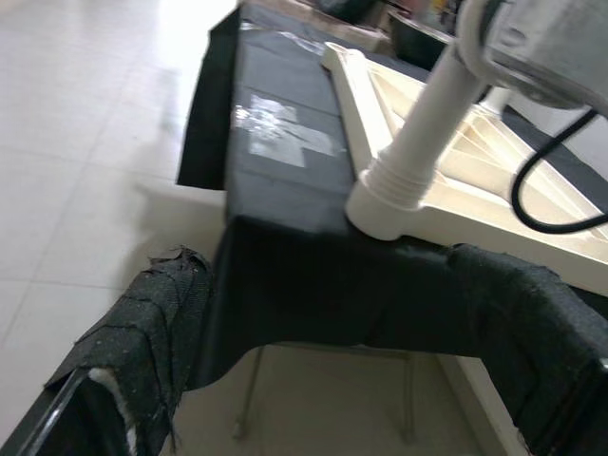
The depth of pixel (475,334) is 4 in.
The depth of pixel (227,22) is 34 in.
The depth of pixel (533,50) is 8 in.
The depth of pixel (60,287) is 37 in.
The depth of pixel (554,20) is 7 in.
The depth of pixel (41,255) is 39 in.
